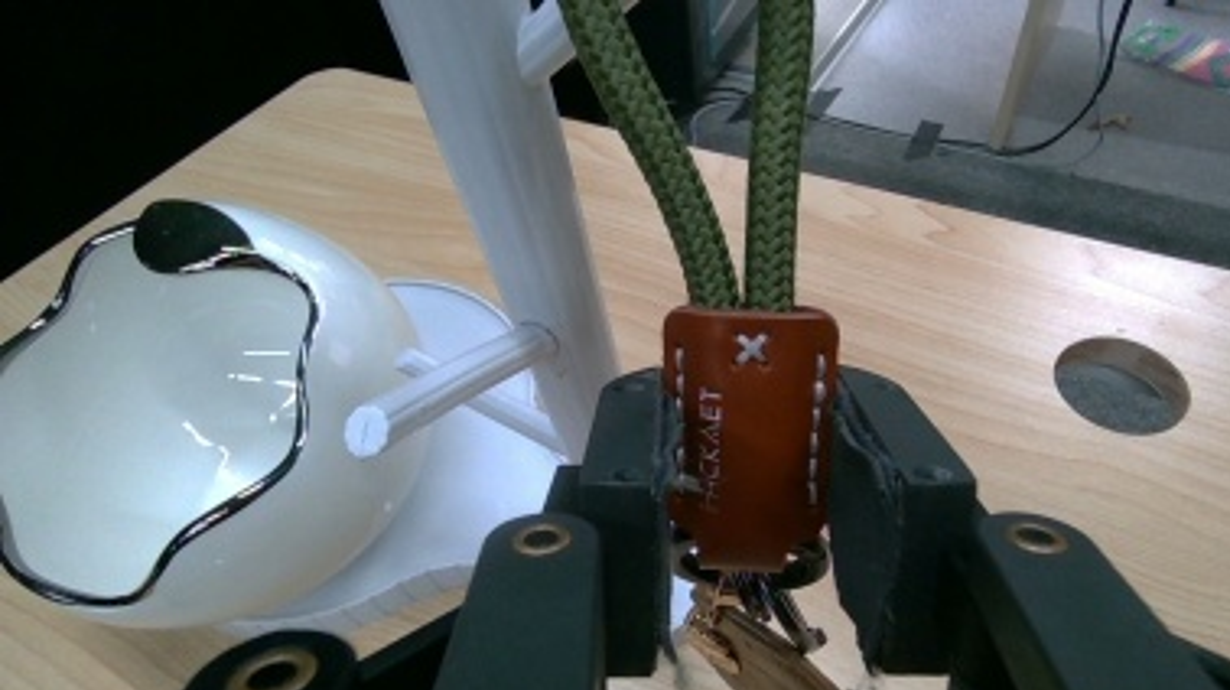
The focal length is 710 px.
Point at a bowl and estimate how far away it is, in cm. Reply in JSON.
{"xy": [161, 480], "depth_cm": 26.0}
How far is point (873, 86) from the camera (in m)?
1.487
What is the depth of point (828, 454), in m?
0.089
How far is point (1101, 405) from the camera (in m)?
0.287
